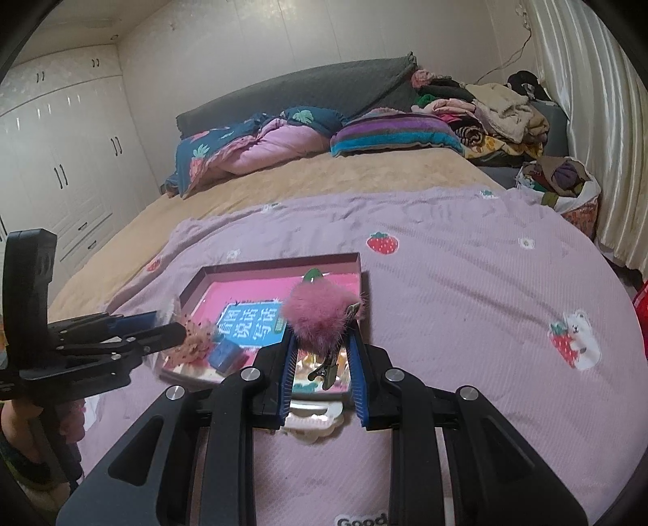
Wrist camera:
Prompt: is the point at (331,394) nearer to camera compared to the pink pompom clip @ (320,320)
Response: No

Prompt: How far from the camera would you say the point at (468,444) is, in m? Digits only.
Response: 0.045

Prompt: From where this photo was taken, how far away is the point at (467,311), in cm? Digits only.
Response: 27.5

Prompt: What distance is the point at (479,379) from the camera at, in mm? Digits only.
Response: 202

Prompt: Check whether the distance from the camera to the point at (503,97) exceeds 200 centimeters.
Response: No

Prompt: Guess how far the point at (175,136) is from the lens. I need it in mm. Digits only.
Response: 2024

